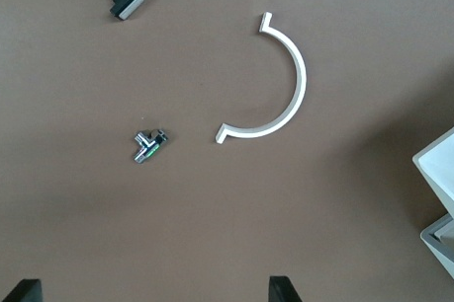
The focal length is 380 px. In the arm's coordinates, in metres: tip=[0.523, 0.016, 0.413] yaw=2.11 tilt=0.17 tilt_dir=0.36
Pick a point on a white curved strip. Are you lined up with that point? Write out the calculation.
White curved strip: pixel (301, 76)
Spot straight below the gripper: (183, 111)
Gap right in the picture ≈ 0.167 m
Gap up in the picture ≈ 0.049 m
Picture right, in the arm's axes = (cos(yaw), sin(yaw)) = (cos(2.11), sin(2.11)) = (-0.513, 0.858)
Picture up, in the arm's axes = (-sin(yaw), cos(yaw)) = (-0.858, -0.513)
Move = gap right * picture right + gap up * picture up = 0.167 * (-0.513, 0.858) + 0.049 * (-0.858, -0.513) = (-0.128, 0.118) m
Target = tip + move = (0.523, 0.016) + (-0.128, 0.118) = (0.395, 0.134) m
Length of the move = sqrt((-0.128)^2 + 0.118^2) = 0.174 m
Lined up (within 0.02 m)? 0.174 >= 0.02, so no
